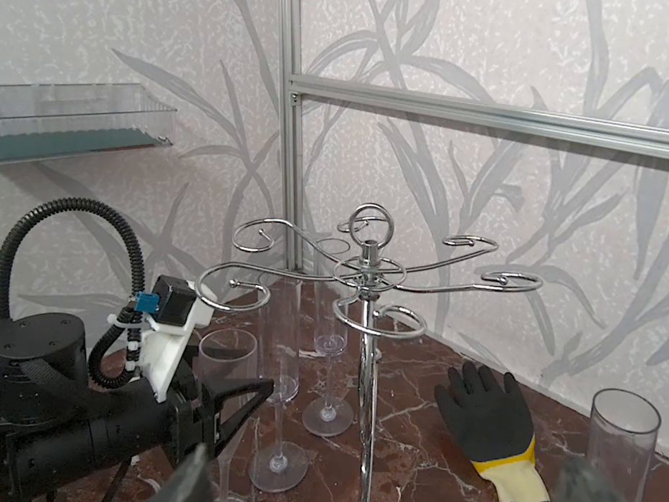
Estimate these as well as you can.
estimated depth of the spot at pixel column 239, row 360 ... 53.4 cm
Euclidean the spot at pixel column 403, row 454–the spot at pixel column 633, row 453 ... 34.3 cm
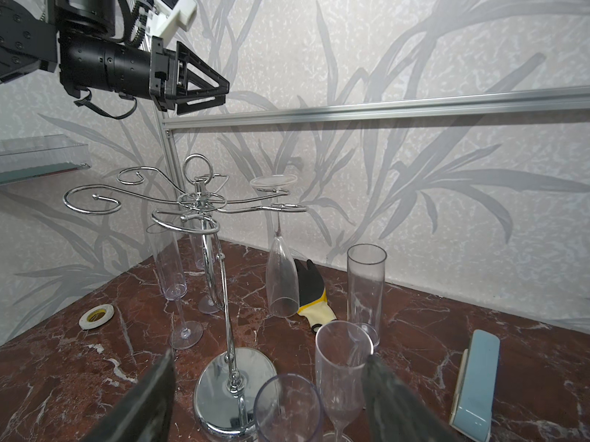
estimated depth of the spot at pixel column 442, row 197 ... 58.4 cm
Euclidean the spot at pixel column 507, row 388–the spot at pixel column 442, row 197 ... 33.1 cm
